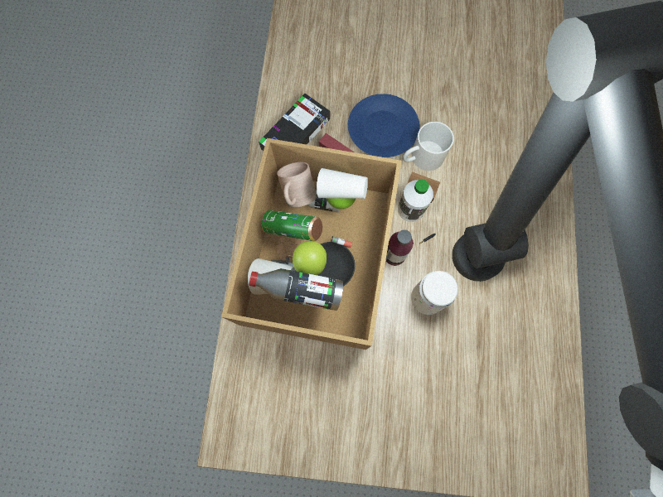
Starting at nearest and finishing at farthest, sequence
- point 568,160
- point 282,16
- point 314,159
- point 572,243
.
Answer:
point 568,160
point 314,159
point 572,243
point 282,16

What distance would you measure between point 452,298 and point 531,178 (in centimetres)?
30.8

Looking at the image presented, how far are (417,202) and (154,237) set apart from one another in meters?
1.164

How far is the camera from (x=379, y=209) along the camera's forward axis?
3.592 feet

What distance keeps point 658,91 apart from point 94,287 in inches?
97.33

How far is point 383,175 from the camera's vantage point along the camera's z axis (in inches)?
39.82

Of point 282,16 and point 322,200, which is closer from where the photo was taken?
point 322,200

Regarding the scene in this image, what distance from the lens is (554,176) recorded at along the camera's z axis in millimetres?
670

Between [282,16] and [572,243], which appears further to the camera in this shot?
[282,16]

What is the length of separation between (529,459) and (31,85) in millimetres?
2316

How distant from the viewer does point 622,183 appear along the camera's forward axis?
511mm

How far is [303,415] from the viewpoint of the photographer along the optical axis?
38.17 inches

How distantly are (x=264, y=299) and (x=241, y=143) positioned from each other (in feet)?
3.283

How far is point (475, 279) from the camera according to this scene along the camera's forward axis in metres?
1.030

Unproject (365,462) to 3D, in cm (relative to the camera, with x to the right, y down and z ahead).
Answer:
(7.4, 46.2, 94.3)

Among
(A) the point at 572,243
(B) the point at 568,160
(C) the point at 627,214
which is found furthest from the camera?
(A) the point at 572,243

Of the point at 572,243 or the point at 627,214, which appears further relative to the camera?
the point at 572,243

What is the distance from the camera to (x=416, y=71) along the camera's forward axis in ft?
3.956

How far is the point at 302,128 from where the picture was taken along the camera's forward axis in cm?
111.5

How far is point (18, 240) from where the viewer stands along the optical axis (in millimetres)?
1729

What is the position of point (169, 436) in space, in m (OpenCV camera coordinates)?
(-0.568, 0.661, 1.531)

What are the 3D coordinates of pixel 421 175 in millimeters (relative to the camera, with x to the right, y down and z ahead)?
(224, -183, 1090)

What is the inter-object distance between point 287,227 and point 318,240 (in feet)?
0.504
